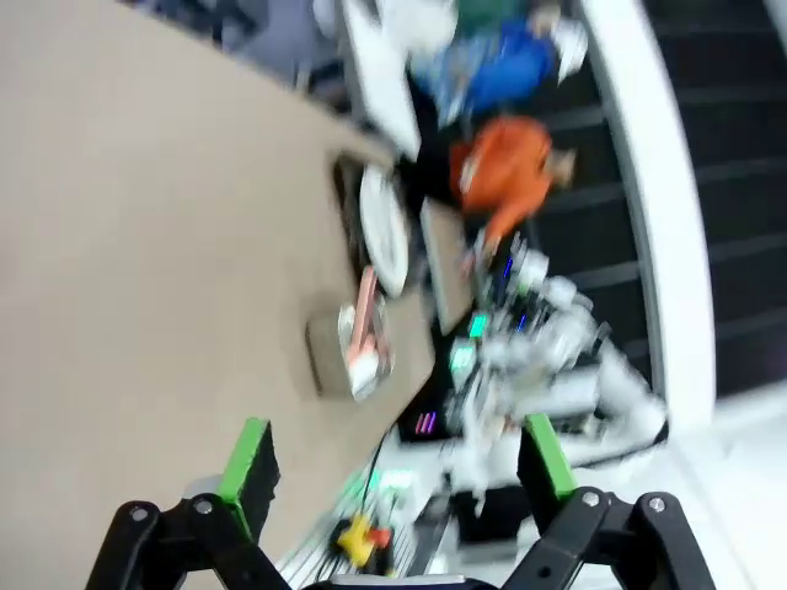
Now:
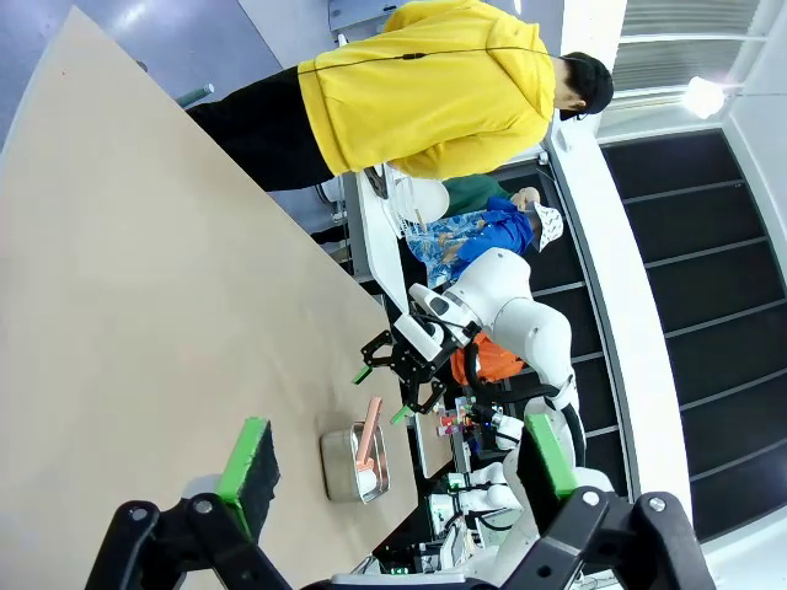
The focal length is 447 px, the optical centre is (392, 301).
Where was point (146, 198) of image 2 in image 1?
[31, 107]
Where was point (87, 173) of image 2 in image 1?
out of view
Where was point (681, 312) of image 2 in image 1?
[707, 159]
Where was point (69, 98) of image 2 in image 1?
out of view
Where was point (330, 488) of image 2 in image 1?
[321, 379]
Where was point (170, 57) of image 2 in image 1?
out of view
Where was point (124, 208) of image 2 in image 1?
[0, 131]
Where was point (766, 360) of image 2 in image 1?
out of view
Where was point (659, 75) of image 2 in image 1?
out of view
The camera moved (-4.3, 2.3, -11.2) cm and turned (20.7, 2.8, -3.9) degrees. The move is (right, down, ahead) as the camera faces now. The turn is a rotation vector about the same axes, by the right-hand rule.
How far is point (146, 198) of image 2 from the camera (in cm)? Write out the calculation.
In image 1: (31, 107)
Lens distortion: too large to triangulate
Depth by eye ≈ 36.9 cm
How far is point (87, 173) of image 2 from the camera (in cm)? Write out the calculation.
In image 1: out of view, so can't triangulate
Depth by eye ≈ 29.3 cm
